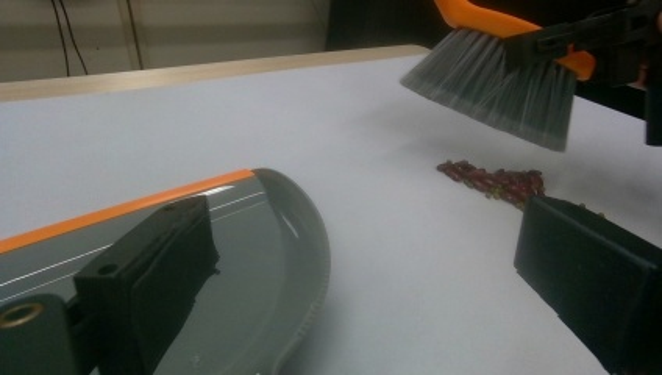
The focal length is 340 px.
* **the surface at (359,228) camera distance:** 9.0 in
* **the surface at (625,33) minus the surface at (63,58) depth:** -33.9 in
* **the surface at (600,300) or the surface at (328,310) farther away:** the surface at (328,310)
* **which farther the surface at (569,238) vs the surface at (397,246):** the surface at (397,246)
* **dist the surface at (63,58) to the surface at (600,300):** 56.5 in
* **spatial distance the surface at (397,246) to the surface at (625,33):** 8.0 in
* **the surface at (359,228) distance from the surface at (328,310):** 2.6 in
